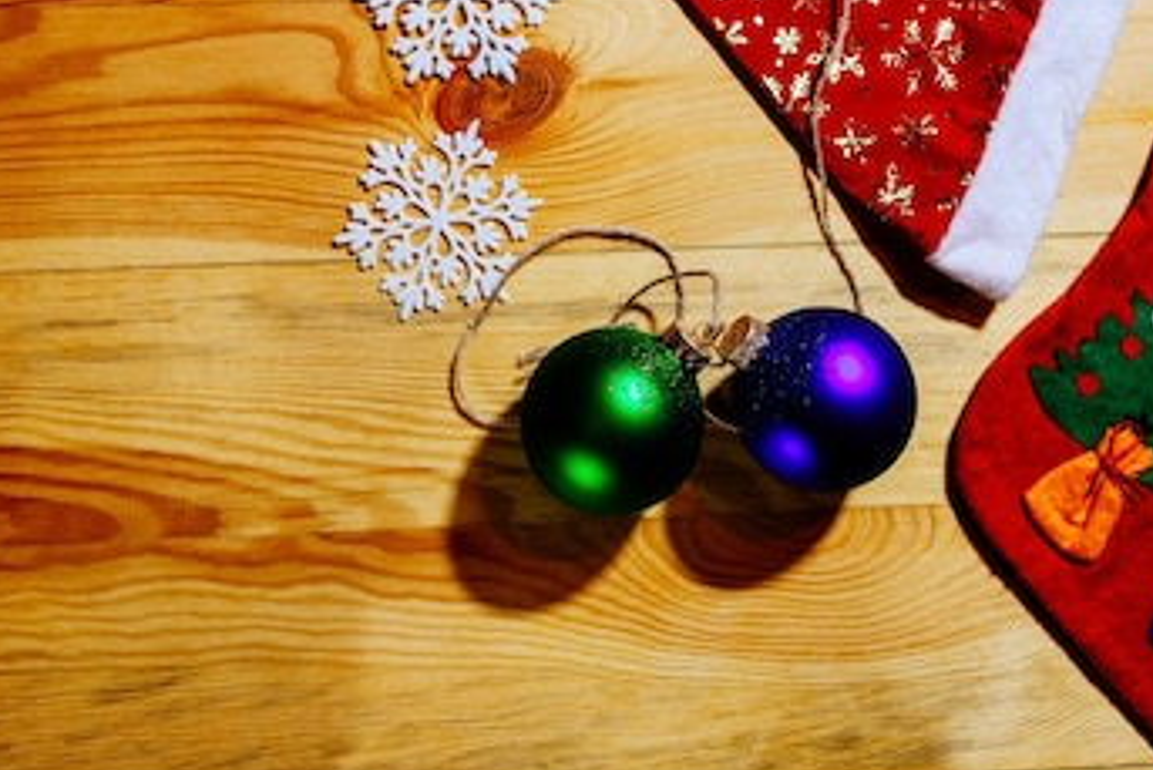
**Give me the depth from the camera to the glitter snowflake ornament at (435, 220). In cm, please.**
about 83.8cm

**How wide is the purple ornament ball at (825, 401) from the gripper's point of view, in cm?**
about 7.6cm

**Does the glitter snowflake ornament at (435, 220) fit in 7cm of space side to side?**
nope

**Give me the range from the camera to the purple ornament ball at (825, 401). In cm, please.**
about 73.9cm

